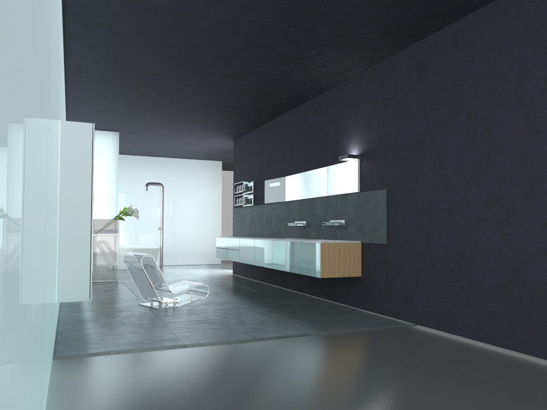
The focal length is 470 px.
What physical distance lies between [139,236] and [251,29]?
11409 millimetres

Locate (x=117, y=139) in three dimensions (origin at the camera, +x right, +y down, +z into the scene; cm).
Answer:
(-404, -196, 1224)

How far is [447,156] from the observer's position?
19.1 feet

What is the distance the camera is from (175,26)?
5.91m

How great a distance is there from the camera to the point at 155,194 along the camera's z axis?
1636 centimetres

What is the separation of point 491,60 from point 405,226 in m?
2.35

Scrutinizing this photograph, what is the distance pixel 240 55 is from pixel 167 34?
1.16 m

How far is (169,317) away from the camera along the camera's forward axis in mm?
6689

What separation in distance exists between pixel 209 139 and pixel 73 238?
308 inches

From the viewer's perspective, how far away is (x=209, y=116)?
10608mm

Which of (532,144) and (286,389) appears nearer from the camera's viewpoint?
(286,389)

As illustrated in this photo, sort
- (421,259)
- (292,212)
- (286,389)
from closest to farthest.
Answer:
(286,389) → (421,259) → (292,212)

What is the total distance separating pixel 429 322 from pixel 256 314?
2.46 metres

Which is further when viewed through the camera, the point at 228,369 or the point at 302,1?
the point at 302,1

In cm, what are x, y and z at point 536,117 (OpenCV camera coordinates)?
(262, -97, 472)

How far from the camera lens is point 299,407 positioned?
3392 mm

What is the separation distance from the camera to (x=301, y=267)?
307 inches

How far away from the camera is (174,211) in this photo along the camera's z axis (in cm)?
1661

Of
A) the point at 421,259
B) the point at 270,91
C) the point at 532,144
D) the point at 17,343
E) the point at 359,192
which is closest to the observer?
the point at 17,343

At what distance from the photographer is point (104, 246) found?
11.3 m

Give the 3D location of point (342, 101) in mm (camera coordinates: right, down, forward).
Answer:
(1183, -1953, 8098)

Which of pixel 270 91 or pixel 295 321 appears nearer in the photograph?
pixel 295 321

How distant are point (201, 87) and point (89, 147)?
3096 mm
